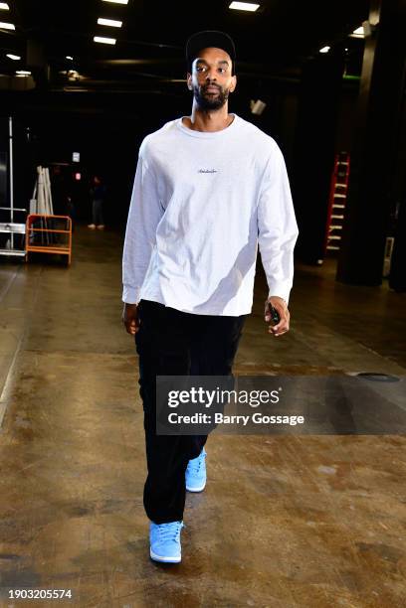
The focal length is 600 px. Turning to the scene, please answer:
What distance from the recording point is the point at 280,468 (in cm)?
300

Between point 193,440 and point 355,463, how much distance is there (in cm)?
136

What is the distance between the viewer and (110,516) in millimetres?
2438

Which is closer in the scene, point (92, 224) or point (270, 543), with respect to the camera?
point (270, 543)

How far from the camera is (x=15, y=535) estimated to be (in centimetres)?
223

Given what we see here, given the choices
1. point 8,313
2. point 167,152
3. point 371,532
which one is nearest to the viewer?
point 167,152

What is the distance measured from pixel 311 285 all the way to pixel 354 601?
27.0 feet

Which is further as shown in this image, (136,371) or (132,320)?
(136,371)

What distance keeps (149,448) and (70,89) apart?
1861cm

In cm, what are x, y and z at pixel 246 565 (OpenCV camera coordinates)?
(16, 95, 216)

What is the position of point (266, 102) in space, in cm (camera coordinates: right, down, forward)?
(175, -557, 1653)

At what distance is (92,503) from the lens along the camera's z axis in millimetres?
2529

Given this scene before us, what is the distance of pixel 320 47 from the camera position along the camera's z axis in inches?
491

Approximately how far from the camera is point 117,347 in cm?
515

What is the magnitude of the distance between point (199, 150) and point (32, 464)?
1.72 m

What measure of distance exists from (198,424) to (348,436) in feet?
5.16

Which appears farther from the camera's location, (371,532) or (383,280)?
(383,280)

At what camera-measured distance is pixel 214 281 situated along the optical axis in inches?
81.1

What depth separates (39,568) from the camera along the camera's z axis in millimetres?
2051

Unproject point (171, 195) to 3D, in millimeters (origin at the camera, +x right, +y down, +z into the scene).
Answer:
(-107, -373, 2049)

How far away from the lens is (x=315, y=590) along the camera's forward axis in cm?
204

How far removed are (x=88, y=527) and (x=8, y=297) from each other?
5021mm

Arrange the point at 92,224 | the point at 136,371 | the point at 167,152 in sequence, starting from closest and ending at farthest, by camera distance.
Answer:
1. the point at 167,152
2. the point at 136,371
3. the point at 92,224
